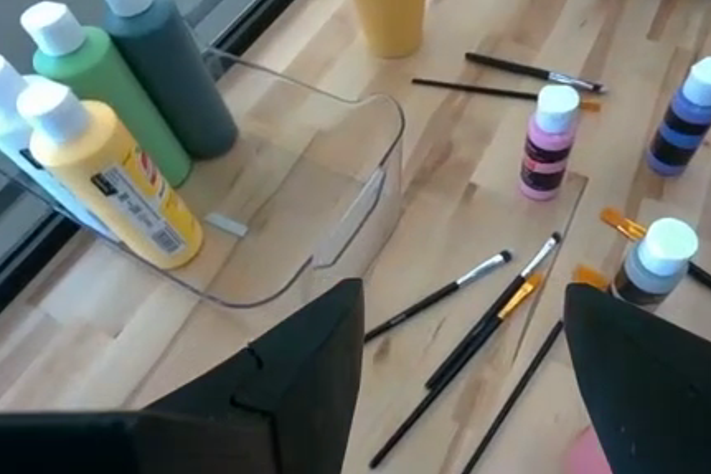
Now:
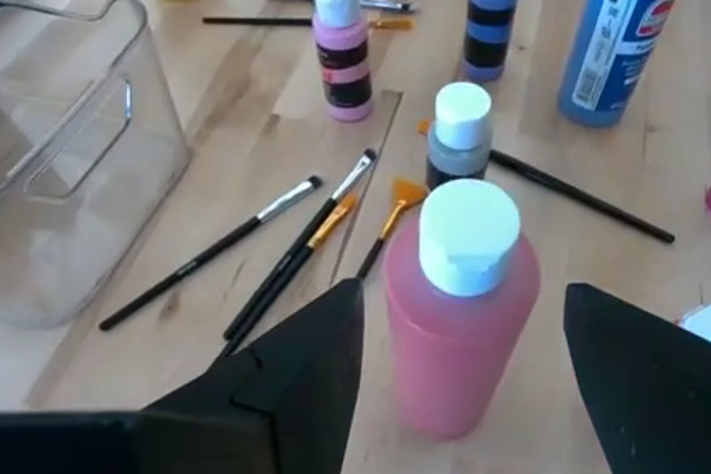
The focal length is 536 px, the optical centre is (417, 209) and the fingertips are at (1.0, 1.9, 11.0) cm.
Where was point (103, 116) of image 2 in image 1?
[365, 202]
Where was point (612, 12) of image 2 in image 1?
out of view
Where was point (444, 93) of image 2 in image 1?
[655, 228]
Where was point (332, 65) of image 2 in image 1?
[538, 159]
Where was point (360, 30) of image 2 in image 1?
[571, 136]
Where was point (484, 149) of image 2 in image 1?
[679, 276]
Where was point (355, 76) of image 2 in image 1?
[555, 169]
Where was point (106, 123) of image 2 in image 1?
[365, 206]
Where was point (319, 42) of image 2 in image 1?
[532, 139]
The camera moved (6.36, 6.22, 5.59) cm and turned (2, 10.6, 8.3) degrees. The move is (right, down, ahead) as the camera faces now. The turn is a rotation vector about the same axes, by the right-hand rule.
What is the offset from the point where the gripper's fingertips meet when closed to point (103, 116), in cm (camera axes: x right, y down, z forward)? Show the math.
Same point in image 1: (365, 202)
Lens distortion: small
Without the rotation = (365, 202) rotated by (-2, -10.6, -8.3) degrees = (263, 236)
Disparity in x = 263 − 103 = 160 px
Pixels from centre = 263 − 417 = -154 px
Depth = (focal length × move right − pixels from centre × move ahead) ÷ disparity = (536 × 6.36 − (-154) × 5.59) ÷ 160 = (3408.96 − (-860.86)) ÷ 160 = 4269.82 ÷ 160 = 26.7 cm
Right of the camera ≈ -15.8 cm
Down from the camera ≈ -4.7 cm
Offset = (right, down, depth) − fingertips = (-15.8, -4.7, 26.7) − (1.0, 1.9, 11.0) = (-16.8, -6.6, 15.7) cm
Is that point where the fingertips would close? no
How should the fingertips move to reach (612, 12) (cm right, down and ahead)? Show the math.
Same point in image 1: out of view, so can't triangulate
Estimated depth ≈ 30.8 cm
Right of the camera = (x − centre x) × depth ÷ focal length = (612 − 417) × 30.8 ÷ 536 = 11.2 cm
Down from the camera = (y − centre y) × depth ÷ focal length = (12 − 209) × 30.8 ÷ 536 = -11.3 cm
Offset = (right, down, depth) − fingertips = (11.2, -11.3, 30.8) − (1.0, 1.9, 11.0) = (10.2, -13.2, 19.8) cm
Is that point where the fingertips would close? no
